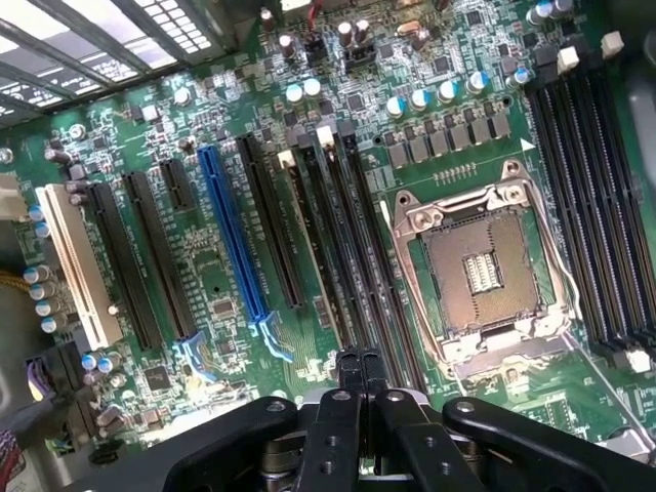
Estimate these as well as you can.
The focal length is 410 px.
### Checking: how far is the spot at pixel <359, 270> from my camera right now? Give it in mm.
That's 206 millimetres.

### Checking: how far is the spot at pixel <378, 200> from my camera right now? Give it in mm.
That's 206 millimetres.

### Checking: how far is the spot at pixel <208, 254> from my camera right now? Give it in mm.
That's 212 millimetres.

### Checking: how far is the spot at pixel <508, 215> from my camera right now? Give it in mm.
That's 202 millimetres.

### Checking: how far is the spot at pixel <432, 252> from my camera right now? Give it in mm.
That's 205 millimetres.

### Checking: how far is the spot at pixel <352, 468> from my camera right now? Give it in mm.
That's 75 millimetres.

### Calculate the distance from the spot at pixel <378, 200> to the spot at pixel <508, 215>. Give it in mm.
Close to 66 millimetres.

